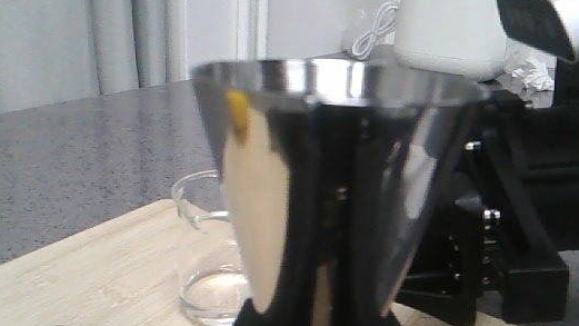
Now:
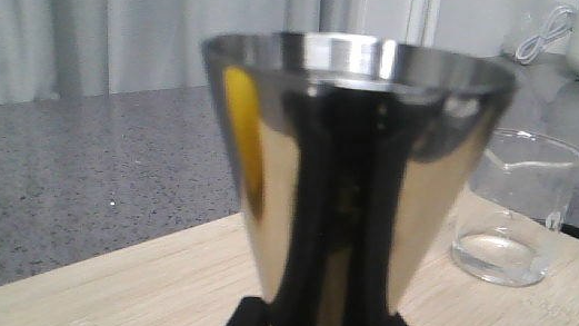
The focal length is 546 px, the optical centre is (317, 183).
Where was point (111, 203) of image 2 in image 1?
out of view
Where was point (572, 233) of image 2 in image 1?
hidden
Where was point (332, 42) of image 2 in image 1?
moved
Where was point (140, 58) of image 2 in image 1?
out of view
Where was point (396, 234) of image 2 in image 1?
moved
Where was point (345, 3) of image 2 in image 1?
[162, 10]
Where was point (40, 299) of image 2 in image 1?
out of view
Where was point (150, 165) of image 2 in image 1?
out of view
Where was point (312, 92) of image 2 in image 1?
moved
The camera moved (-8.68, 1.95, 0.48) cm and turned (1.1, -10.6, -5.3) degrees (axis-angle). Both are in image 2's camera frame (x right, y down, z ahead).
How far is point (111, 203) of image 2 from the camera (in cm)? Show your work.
Same point in image 1: out of view, so can't triangulate
Estimated depth: about 32.8 cm
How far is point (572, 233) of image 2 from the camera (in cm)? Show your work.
Same point in image 1: hidden, so can't triangulate
Estimated depth: about 32.5 cm
